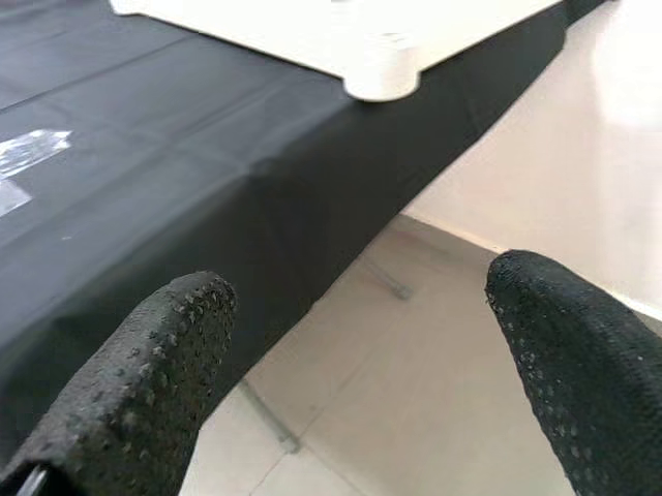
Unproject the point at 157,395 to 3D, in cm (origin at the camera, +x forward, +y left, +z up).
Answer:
(6.3, 2.7, -2.3)

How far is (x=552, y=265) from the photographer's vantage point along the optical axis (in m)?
0.087

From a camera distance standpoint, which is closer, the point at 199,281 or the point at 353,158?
the point at 199,281

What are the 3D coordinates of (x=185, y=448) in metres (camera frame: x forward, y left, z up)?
(0.072, 0.026, -0.035)

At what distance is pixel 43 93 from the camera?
35.8 cm

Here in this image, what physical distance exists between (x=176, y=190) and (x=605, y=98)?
28.94 inches

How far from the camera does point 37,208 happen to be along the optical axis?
0.780ft

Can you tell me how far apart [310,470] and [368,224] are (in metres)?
0.648

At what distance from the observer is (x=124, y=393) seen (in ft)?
0.190

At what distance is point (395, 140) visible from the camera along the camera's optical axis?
12.06 inches

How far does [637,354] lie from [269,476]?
846 mm

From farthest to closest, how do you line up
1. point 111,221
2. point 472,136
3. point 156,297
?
1. point 472,136
2. point 111,221
3. point 156,297

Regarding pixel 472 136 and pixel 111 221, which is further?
pixel 472 136

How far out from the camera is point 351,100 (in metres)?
0.287

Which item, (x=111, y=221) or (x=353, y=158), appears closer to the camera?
(x=111, y=221)

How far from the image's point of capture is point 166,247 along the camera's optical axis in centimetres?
21.2

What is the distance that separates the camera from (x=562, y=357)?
0.073m

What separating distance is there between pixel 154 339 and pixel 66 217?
202mm

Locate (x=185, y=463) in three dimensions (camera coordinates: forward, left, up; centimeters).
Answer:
(7.3, 2.6, -3.8)

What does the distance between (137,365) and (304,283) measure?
8.37 inches

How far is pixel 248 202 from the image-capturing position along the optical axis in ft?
0.782

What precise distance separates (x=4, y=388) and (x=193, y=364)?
15.0 centimetres

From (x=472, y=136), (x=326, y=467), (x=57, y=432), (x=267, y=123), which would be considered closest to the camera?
(x=57, y=432)
